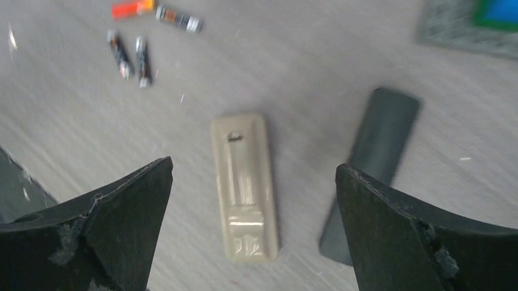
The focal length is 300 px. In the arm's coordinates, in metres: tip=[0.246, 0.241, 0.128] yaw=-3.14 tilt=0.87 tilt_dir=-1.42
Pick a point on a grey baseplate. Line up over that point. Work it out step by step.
Grey baseplate: at (448, 30)
Where the gripper would land: (277, 149)
Gap right in the picture ≈ 0.134 m
Gap up in the picture ≈ 0.096 m
Picture right, in the arm's axes = (cos(yaw), sin(yaw)) = (cos(-3.14), sin(-3.14)) = (-1.000, -0.002)
Picture up, in the arm's axes = (-sin(yaw), cos(yaw)) = (0.002, -1.000)
Move = gap right · picture right + gap up · picture up = 0.134 · (-1.000, -0.002) + 0.096 · (0.002, -1.000) = (-0.134, -0.096) m
Goal = tip + move = (0.246, 0.241) + (-0.134, -0.096) = (0.112, 0.145) m
Distance to move = √((-0.134)² + (-0.096)²) = 0.165 m
Lined up before the move (within 0.02 m)? 0.165 ≥ 0.02, so no
